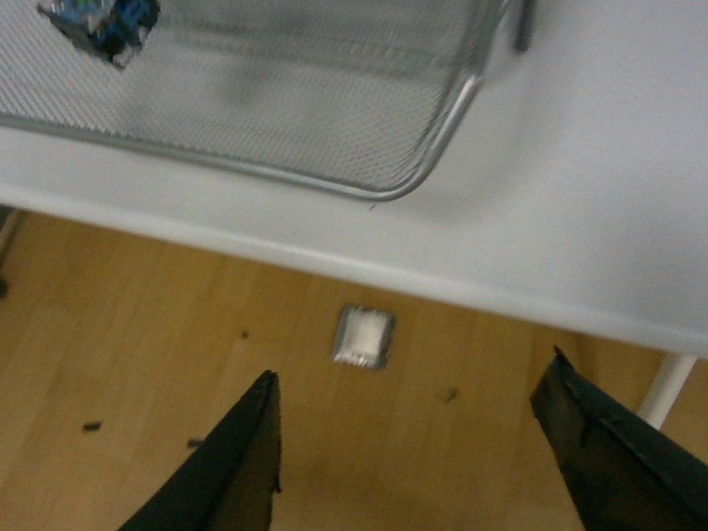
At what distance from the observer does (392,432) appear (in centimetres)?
102.6

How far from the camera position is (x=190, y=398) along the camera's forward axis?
3.605 feet

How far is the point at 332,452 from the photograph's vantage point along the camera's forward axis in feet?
3.360

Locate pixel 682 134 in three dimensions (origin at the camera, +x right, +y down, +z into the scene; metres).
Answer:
(0.205, -0.082, 0.310)

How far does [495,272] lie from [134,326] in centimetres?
108.1

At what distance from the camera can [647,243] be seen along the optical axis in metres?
0.287

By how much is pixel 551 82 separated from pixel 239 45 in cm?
22.1

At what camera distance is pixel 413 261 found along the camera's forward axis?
0.298 meters

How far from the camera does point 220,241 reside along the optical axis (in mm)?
318

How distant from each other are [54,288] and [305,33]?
45.24 inches

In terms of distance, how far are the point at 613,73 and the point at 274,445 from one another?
0.345m

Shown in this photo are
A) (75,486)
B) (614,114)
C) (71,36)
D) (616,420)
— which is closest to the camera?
(616,420)

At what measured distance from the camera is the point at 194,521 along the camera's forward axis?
0.206ft

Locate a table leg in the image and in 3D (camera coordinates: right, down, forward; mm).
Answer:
(667,390), at (455, 181, 723)

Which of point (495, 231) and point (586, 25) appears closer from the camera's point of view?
point (495, 231)

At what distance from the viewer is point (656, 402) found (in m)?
0.748

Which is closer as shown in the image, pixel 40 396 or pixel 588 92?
pixel 588 92

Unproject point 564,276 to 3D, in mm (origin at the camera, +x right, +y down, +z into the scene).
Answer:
(120, 6, 285)
